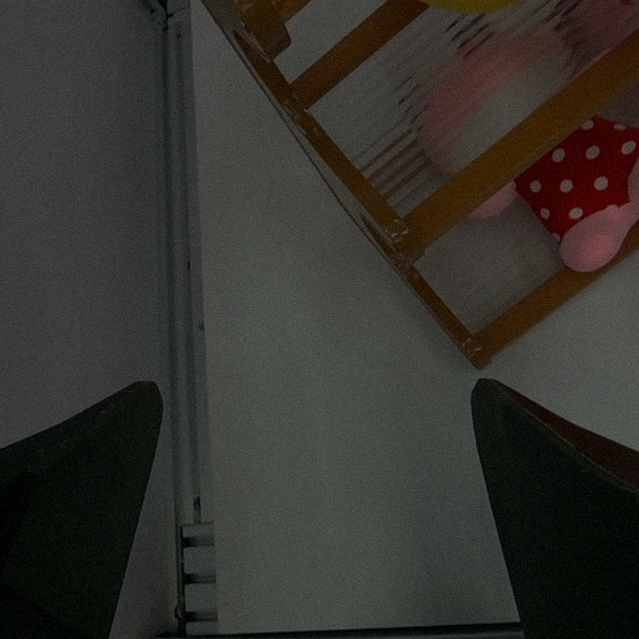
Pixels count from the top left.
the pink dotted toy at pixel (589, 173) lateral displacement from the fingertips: right: 0.171 m
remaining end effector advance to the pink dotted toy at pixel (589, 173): 0.214 m
